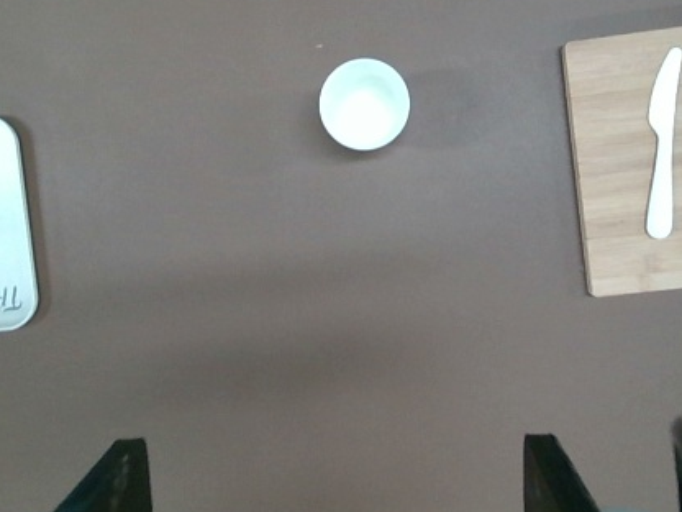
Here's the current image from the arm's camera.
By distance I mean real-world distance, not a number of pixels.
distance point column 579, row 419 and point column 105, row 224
Around 51.0 cm

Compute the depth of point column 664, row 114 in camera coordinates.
Around 55.6 cm

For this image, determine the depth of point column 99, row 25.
Around 63.7 cm

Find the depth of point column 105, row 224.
Around 65.9 cm

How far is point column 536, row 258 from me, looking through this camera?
Around 60.1 cm

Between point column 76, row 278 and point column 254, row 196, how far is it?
Around 20.7 cm

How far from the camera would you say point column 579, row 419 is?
Around 61.2 cm

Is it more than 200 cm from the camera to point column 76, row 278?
No

